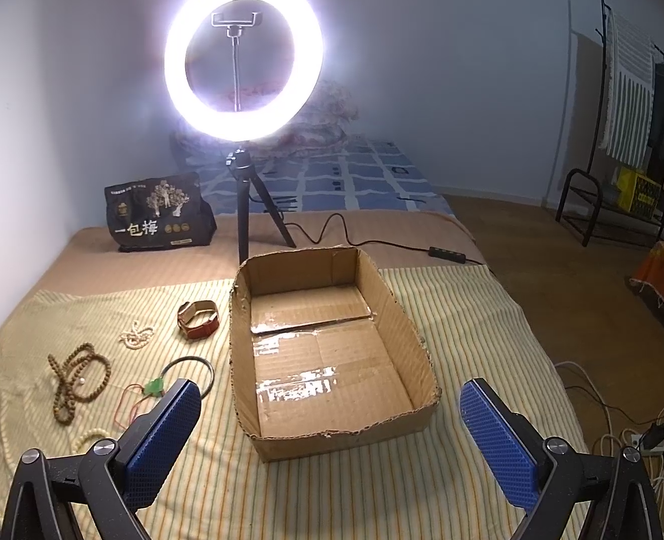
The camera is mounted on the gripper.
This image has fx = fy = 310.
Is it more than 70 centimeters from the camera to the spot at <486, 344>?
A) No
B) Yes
A
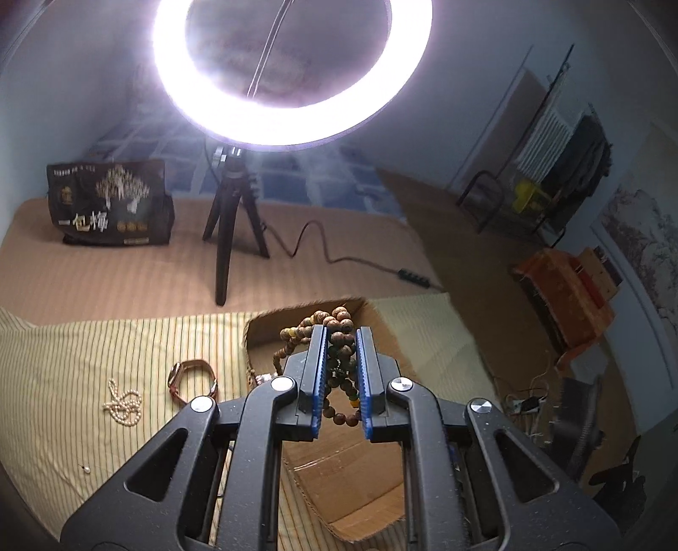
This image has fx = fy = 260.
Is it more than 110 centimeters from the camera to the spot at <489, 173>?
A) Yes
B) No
A
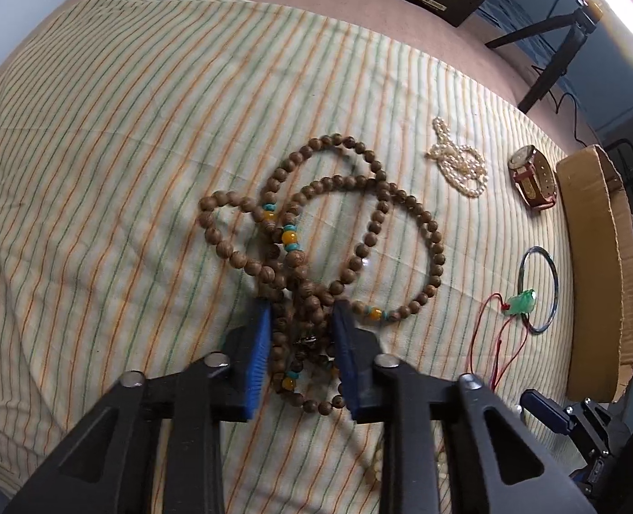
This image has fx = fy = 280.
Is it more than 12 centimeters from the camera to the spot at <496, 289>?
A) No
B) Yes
B
